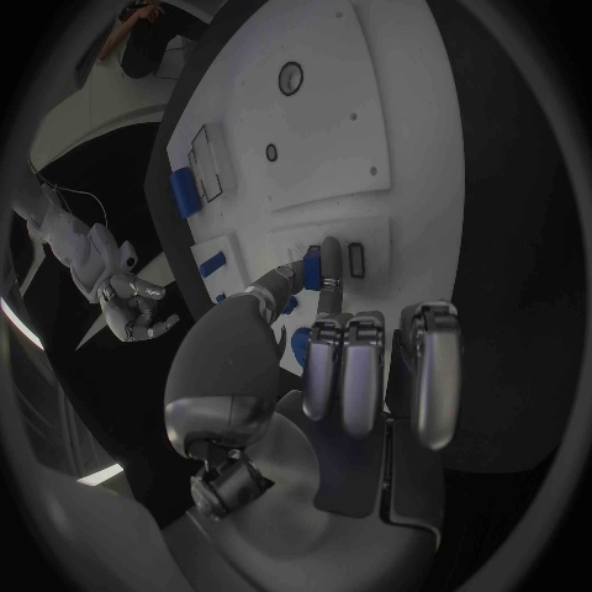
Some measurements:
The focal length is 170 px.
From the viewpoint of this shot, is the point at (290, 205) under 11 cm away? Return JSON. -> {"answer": false}
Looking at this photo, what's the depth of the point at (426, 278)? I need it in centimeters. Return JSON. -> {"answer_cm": 10.6}
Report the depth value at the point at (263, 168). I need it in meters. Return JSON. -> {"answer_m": 0.133}
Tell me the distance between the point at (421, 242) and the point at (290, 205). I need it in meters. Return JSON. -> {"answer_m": 0.106}
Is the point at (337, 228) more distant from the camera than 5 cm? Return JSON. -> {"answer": true}
